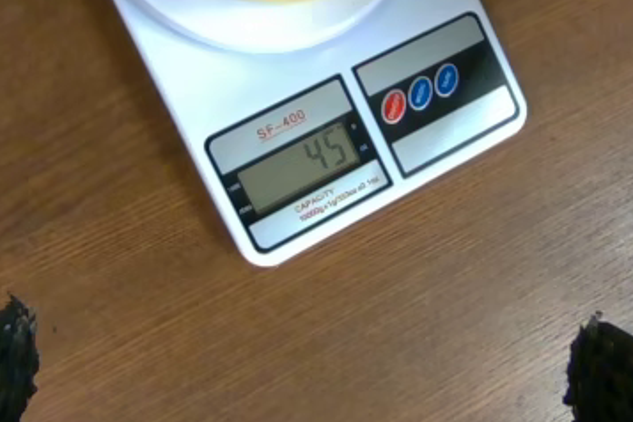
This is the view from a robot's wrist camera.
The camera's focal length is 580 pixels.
I need to know whether the white scale @ 337,93 is less than 10 centimeters from the hand's fingertips.
No.
How far left or right of the fingertips is the display @ 321,155? Give it in cm.
right by 0.4
Along the line the hand is pointing, how far ahead of the fingertips does the display @ 321,155 lie? Give it in cm. Digits only.
15.6
